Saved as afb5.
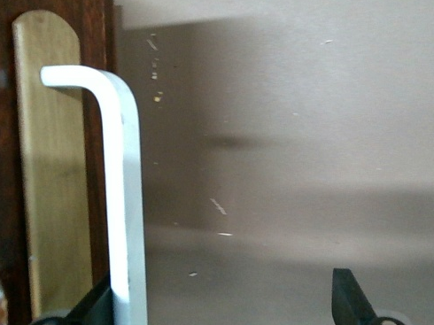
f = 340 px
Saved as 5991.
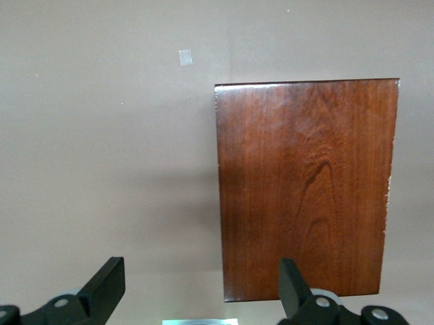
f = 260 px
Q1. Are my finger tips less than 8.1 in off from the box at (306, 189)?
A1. no

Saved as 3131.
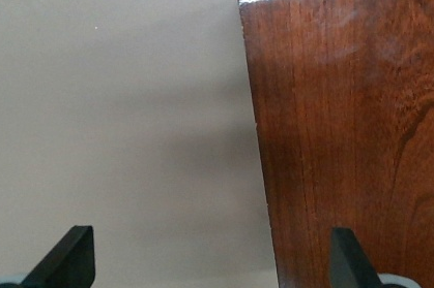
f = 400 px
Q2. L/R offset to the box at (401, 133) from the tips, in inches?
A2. 6.2 in to the right

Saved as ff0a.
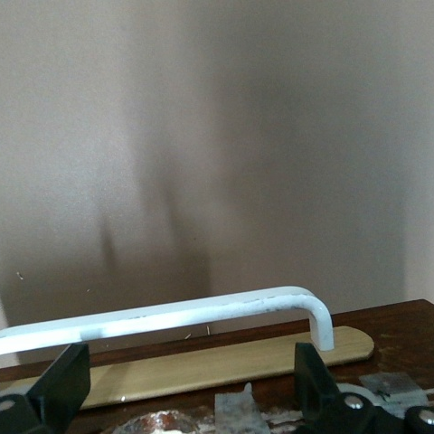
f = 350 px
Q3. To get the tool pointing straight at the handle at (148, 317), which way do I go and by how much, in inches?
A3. 0.8 in to the left, then 0.7 in up

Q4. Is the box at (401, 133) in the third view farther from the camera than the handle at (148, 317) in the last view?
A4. yes

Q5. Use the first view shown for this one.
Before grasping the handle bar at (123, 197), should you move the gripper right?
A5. no

